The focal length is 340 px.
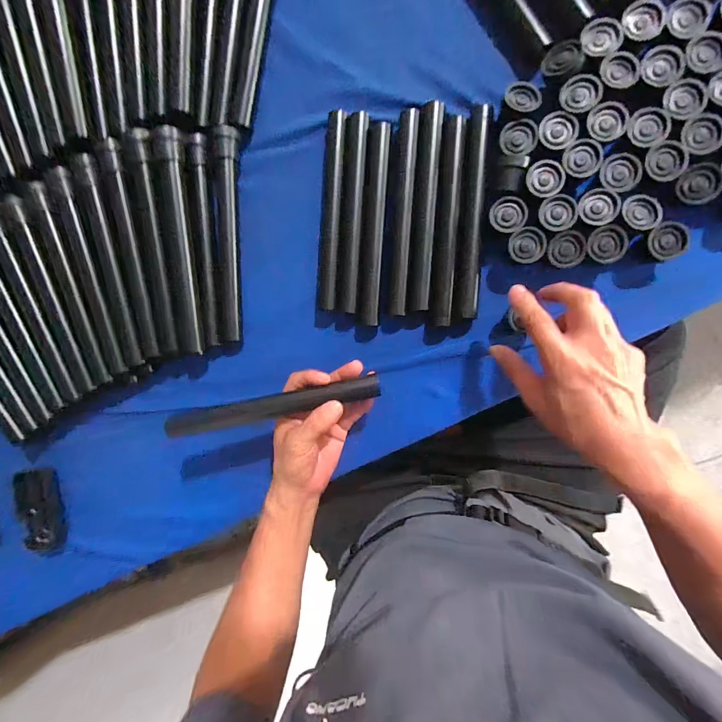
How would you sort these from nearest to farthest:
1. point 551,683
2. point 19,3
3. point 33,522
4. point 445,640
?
point 551,683 < point 445,640 < point 19,3 < point 33,522

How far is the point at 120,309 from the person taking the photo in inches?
15.88

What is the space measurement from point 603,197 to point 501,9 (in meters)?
0.228

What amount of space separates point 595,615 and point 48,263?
633 millimetres

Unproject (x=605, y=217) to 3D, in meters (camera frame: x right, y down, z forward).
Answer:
(0.235, -0.137, 0.323)

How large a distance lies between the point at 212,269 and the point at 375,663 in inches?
16.11

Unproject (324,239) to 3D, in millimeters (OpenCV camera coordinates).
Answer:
(-43, -141, 391)

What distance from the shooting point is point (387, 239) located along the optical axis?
376 mm

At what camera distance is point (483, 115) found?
1.151ft

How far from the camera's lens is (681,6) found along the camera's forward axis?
0.301 metres

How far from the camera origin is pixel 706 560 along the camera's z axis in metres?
0.251

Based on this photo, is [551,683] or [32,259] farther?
[32,259]

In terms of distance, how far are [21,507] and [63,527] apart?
5.7 cm

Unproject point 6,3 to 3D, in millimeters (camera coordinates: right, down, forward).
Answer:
(-388, -391, 369)

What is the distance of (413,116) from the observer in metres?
0.364

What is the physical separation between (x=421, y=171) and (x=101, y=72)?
0.386m

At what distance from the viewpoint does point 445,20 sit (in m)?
0.373

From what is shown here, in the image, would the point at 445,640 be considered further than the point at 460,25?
No

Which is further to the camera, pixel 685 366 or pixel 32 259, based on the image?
pixel 685 366

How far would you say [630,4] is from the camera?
1.030 feet

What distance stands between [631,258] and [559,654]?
1.157 ft

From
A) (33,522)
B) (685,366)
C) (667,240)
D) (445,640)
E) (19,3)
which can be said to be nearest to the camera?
(445,640)

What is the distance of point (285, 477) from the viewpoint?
35.0 centimetres
